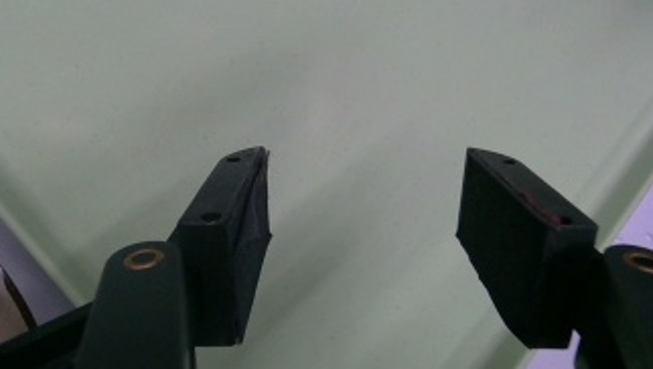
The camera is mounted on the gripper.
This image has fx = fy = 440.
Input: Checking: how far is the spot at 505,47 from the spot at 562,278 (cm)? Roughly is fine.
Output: 15
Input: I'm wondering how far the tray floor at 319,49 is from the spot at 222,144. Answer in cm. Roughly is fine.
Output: 6
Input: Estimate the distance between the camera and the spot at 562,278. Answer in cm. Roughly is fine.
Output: 7
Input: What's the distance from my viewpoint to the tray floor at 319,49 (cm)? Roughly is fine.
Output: 17
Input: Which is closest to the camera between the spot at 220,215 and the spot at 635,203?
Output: spot at 220,215
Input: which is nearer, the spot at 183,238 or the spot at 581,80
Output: spot at 183,238
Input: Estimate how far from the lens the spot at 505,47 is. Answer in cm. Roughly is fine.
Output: 19
